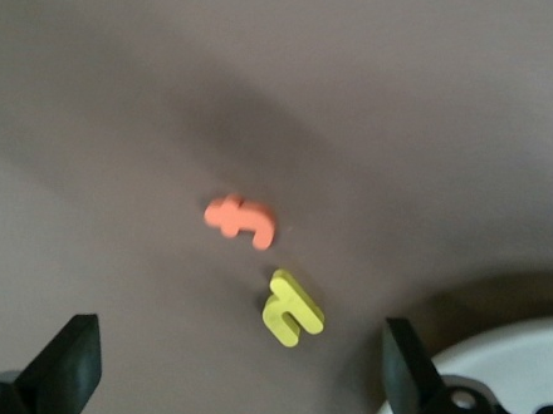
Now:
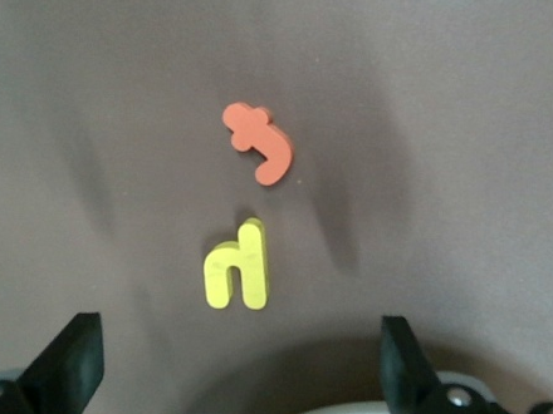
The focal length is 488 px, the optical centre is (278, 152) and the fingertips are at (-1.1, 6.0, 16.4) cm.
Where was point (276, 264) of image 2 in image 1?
[314, 291]
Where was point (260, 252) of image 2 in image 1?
[295, 293]
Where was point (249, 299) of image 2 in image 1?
[310, 328]
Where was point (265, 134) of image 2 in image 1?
[244, 215]
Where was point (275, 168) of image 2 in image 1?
[266, 233]
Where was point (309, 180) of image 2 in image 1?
[298, 223]
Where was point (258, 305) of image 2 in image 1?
[319, 329]
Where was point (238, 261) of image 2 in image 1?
[285, 307]
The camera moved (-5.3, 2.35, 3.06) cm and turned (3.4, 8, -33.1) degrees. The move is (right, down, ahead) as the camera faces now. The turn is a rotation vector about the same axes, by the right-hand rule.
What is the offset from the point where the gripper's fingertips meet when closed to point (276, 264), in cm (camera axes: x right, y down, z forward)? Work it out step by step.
Same point in image 1: (314, 291)
Lens distortion: small
With the camera's turn undone = (314, 291) rotated by (-3.4, -8, 33.1) degrees = (157, 301)
Disparity in x = 157 − 276 = -119 px
Pixels from centre = 157 − 278 = -121 px
Depth = (focal length × move right − pixels from centre × move ahead) ÷ disparity = (488 × (-5.3) − (-121) × 3.06) ÷ (-119) = (-2586.4 − (-370.26)) ÷ (-119) = -2216.14 ÷ (-119) = 18.6 cm
Right of the camera = (x − centre x) × depth ÷ focal length = (276 − 278) × 18.6 ÷ 488 = -0.1 cm
Down from the camera = (y − centre y) × depth ÷ focal length = (264 − 152) × 18.6 ÷ 488 = 4.3 cm
Offset = (right, down, depth) − fingertips = (-0.1, 4.3, 18.6) − (-1.1, 6.0, 16.4) = (1.0, -1.7, 2.2) cm
Would closing now pinch that exact spot? no
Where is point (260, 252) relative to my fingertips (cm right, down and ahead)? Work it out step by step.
Same point in image 1: (295, 293)
Lens distortion: small
With the camera's turn undone = (295, 293) rotated by (-3.4, -8, 33.1) degrees = (139, 292)
Disparity in x = 139 − 260 = -121 px
Pixels from centre = 139 − 278 = -139 px
Depth = (focal length × move right − pixels from centre × move ahead) ÷ disparity = (488 × (-5.3) − (-139) × 3.06) ÷ (-121) = (-2586.4 − (-425.34)) ÷ (-121) = -2161.06 ÷ (-121) = 17.9 cm
Right of the camera = (x − centre x) × depth ÷ focal length = (260 − 278) × 17.9 ÷ 488 = -0.7 cm
Down from the camera = (y − centre y) × depth ÷ focal length = (252 − 152) × 17.9 ÷ 488 = 3.7 cm
Offset = (right, down, depth) − fingertips = (-0.7, 3.7, 17.9) − (-1.1, 6.0, 16.4) = (0.4, -2.3, 1.5) cm
Would closing now pinch that exact spot? no
